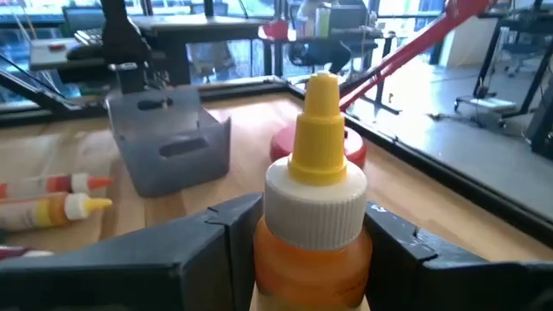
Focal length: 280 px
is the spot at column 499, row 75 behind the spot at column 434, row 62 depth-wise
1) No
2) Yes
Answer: 1
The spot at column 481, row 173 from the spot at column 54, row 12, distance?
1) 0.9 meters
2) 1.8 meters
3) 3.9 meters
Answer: 3
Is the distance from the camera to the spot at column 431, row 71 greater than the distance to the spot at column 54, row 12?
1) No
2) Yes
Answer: 2
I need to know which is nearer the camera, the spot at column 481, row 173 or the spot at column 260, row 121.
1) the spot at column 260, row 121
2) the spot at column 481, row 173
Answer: 1
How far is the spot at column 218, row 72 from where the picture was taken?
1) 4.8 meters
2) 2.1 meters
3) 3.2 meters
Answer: 3
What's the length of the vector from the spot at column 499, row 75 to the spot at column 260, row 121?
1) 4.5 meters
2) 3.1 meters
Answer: 1
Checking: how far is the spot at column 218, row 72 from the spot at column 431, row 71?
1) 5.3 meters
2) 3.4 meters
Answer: 2
